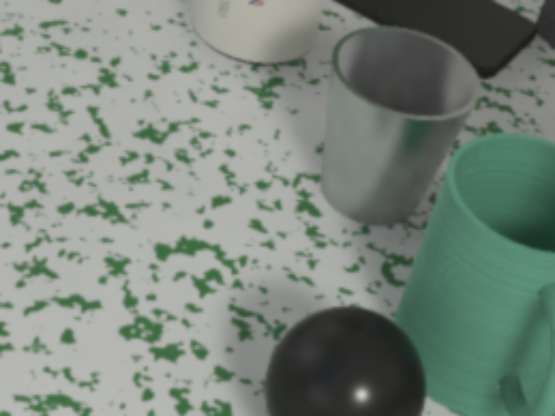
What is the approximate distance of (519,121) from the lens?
0.79 metres

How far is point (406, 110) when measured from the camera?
71.6 centimetres

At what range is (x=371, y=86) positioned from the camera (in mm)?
709

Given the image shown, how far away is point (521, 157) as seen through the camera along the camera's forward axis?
616 mm

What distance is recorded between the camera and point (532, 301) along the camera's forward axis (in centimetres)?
56.9

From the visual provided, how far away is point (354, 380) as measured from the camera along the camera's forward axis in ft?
1.77

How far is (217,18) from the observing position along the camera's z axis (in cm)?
76.7
